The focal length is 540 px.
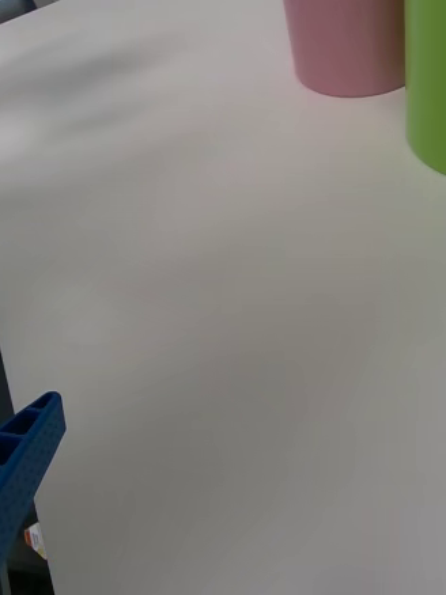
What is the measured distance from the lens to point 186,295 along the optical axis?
422mm

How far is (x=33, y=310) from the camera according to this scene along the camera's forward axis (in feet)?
1.479

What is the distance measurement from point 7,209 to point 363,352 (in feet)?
1.262

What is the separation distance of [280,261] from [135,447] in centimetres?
17.3

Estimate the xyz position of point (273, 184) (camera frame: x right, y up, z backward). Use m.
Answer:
(0.046, 0.103, -0.478)

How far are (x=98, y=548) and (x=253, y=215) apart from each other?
27.2 cm

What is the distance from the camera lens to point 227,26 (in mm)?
693

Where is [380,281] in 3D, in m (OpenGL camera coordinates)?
(0.115, 0.012, -0.386)

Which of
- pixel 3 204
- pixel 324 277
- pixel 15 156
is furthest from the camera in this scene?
pixel 15 156

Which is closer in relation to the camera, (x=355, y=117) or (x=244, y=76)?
(x=355, y=117)

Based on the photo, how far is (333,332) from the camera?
37.1 centimetres

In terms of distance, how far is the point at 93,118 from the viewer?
0.617 metres

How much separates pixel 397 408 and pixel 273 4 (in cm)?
60.7

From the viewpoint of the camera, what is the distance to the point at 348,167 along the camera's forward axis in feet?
1.537

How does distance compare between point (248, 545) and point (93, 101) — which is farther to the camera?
point (93, 101)

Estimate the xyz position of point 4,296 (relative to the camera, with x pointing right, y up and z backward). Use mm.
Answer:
(-186, 1, -469)

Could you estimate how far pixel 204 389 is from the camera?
36.9 cm

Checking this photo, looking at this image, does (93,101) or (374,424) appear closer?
(374,424)

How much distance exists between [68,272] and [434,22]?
348 millimetres

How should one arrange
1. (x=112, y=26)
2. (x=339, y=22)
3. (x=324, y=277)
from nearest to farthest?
(x=324, y=277) → (x=339, y=22) → (x=112, y=26)

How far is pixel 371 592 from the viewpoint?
0.904 feet

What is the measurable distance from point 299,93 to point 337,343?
0.317 metres

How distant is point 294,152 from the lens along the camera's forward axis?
498 millimetres
